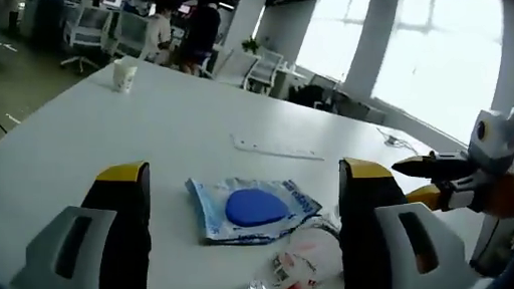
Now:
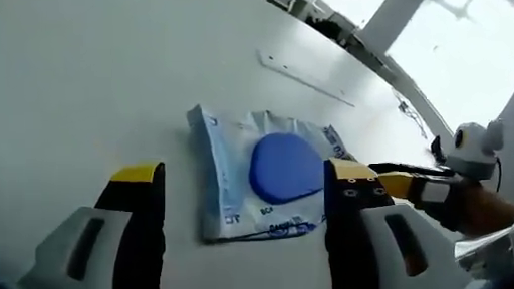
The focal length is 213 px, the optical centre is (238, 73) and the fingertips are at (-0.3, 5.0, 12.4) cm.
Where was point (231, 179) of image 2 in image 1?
[213, 212]
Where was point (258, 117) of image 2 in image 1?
[229, 181]
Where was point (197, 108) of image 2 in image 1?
[189, 180]
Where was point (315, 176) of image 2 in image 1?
[274, 210]
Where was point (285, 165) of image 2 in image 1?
[249, 205]
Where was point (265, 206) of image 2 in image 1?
[236, 226]
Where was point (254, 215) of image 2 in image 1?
[228, 230]
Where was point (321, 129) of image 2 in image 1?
[281, 183]
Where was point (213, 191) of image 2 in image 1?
[202, 217]
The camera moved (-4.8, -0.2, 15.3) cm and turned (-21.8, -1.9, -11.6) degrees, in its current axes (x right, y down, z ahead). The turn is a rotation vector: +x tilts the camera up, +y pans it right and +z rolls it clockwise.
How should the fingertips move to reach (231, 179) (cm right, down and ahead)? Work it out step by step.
Same point in image 1: (213, 212)
Lens distortion: too large to triangulate
Depth by eye ≈ 14.7 cm
Right of the camera ≈ -0.6 cm
Down from the camera ≈ 8.1 cm
From the fingertips = (right, down, depth) − fingertips = (-0.6, 8.1, 14.7) − (-0.3, 5.0, 12.4) = (-0.3, 3.1, 2.3) cm
If I closed now, would that point be between the fingertips? no
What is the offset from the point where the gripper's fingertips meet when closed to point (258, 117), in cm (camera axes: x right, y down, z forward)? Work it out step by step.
Same point in image 1: (229, 181)
Lens distortion: too large to triangulate
Depth by eye ≈ 22.1 cm
Right of the camera = (x − centre x) × depth ÷ focal length = (258 − 238) × 22.1 ÷ 213 = 2.1 cm
Down from the camera = (y − centre y) × depth ÷ focal length = (117 − 73) × 22.1 ÷ 213 = 4.6 cm
From the fingertips = (right, down, depth) − fingertips = (2.1, 4.6, 22.1) − (-0.3, 5.0, 12.4) = (2.4, -0.4, 9.7) cm
If I closed now, would that point be between the fingertips? no
